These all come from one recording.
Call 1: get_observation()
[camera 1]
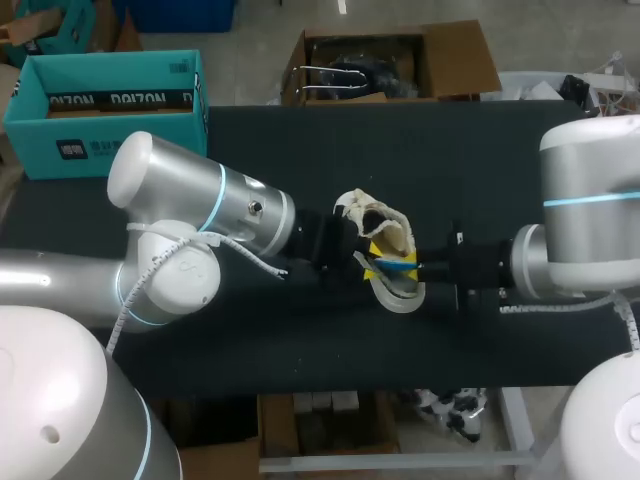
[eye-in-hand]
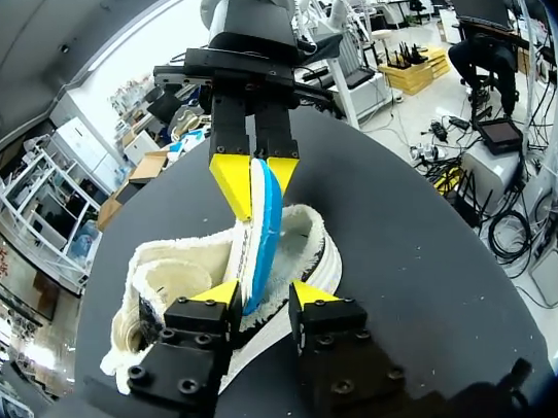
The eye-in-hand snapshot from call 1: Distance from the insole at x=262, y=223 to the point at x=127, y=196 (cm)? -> 144.5 cm.
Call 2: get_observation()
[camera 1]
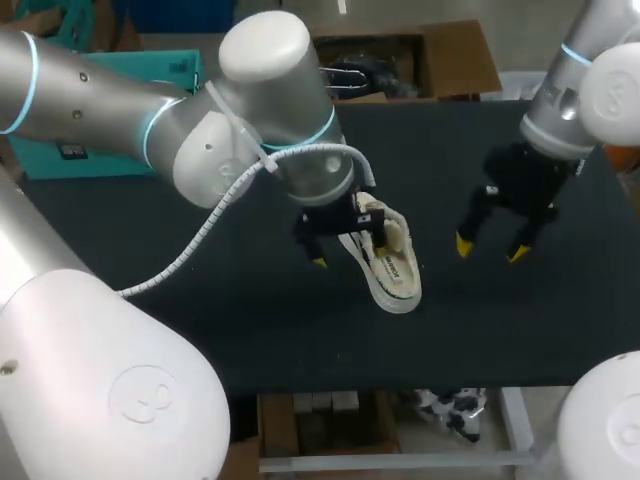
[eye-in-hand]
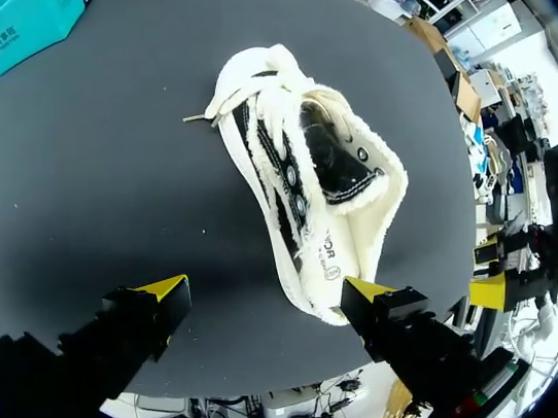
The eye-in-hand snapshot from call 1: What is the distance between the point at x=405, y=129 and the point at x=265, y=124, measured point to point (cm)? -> 158.8 cm.
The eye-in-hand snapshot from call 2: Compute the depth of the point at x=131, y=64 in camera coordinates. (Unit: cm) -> 16.0 cm.
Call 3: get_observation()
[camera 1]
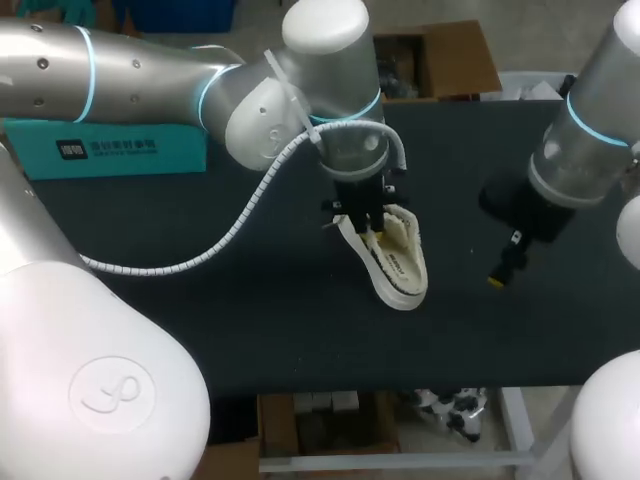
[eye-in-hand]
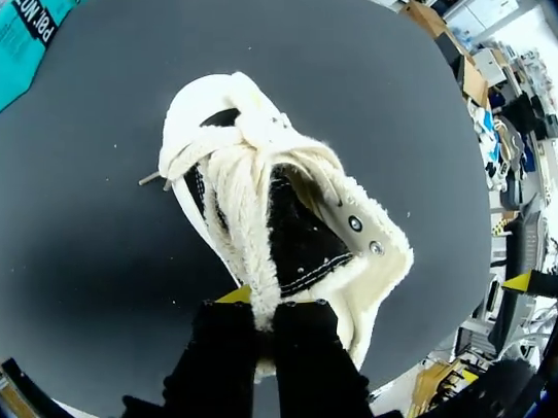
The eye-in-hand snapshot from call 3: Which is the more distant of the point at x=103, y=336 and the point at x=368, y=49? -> The point at x=368, y=49.
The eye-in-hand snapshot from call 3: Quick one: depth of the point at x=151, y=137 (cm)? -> 16.1 cm.
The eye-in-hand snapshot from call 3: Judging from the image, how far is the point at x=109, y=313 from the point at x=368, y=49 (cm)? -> 45.3 cm.
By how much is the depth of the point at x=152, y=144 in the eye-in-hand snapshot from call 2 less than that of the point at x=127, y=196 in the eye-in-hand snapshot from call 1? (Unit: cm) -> 99.8 cm.
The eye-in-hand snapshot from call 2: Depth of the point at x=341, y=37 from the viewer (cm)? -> 25.9 cm.
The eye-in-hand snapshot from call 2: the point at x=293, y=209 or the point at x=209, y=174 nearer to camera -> The point at x=293, y=209.
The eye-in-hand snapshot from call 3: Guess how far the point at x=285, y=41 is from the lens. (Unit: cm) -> 20.2 cm.
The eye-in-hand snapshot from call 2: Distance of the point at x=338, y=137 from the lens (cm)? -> 13.6 cm.
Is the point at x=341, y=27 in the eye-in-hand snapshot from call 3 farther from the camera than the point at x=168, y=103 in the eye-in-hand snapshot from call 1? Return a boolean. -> False
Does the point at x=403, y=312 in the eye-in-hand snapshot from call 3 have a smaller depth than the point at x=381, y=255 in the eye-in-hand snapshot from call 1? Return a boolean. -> False
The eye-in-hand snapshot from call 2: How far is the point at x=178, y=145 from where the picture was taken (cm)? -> 17.6 cm.
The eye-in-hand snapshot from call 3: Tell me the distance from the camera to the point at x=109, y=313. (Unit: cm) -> 13.9 cm.
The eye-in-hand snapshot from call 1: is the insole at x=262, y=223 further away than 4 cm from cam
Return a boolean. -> True
